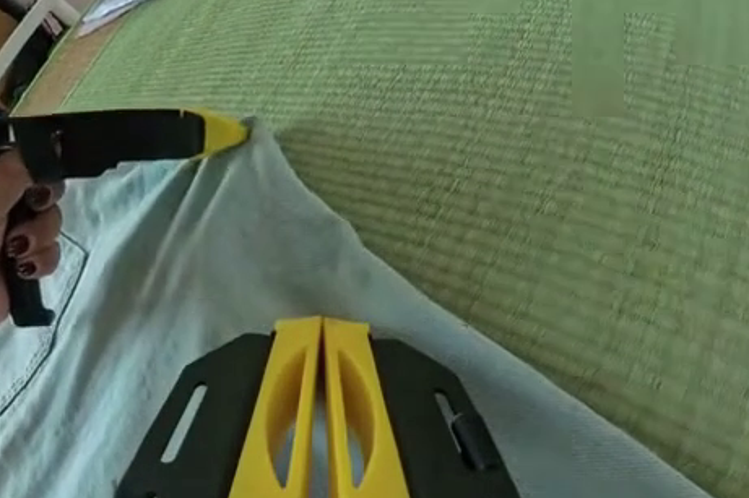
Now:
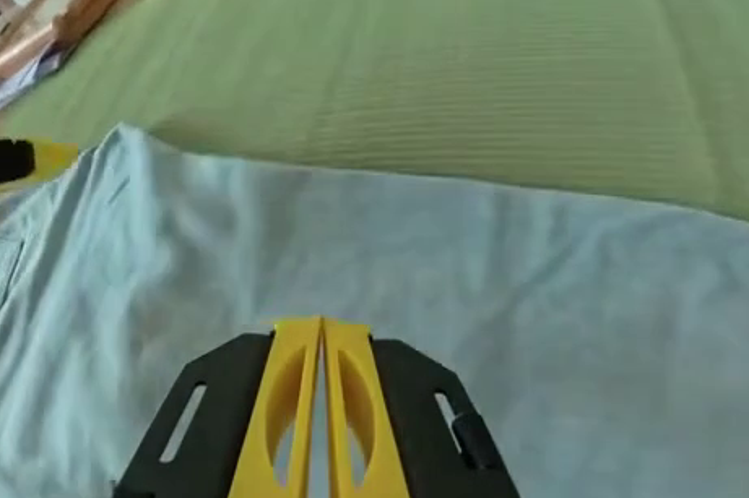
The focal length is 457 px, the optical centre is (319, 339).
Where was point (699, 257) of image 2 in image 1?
out of view
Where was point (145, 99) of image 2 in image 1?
[289, 63]
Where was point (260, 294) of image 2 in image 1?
out of view
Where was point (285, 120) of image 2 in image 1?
[550, 216]
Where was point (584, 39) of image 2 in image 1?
out of view
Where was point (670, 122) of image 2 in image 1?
out of view
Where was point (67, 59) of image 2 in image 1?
out of view
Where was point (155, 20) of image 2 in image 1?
out of view
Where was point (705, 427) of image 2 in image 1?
out of view
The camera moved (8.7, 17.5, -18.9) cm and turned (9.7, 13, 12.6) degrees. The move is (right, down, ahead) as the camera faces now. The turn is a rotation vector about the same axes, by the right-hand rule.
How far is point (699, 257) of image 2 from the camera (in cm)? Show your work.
Match in image 1: out of view, so can't triangulate
Estimated depth ~ 22.5 cm
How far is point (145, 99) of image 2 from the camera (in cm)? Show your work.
Match in image 1: (289, 63)
Lens distortion: too large to triangulate
Estimated depth ~ 55.8 cm
